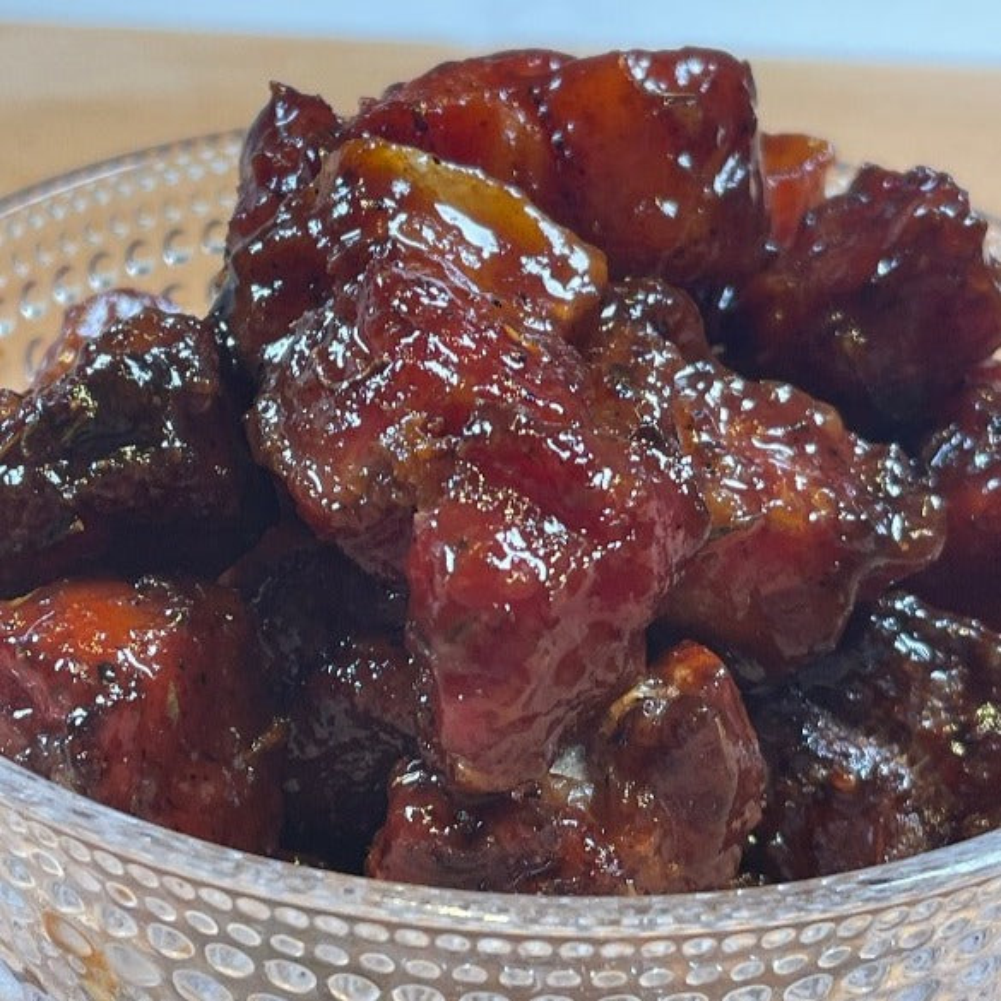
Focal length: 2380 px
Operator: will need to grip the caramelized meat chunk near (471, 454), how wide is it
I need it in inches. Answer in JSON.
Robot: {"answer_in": 1.3}
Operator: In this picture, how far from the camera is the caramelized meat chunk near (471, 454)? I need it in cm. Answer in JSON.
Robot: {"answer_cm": 20.6}
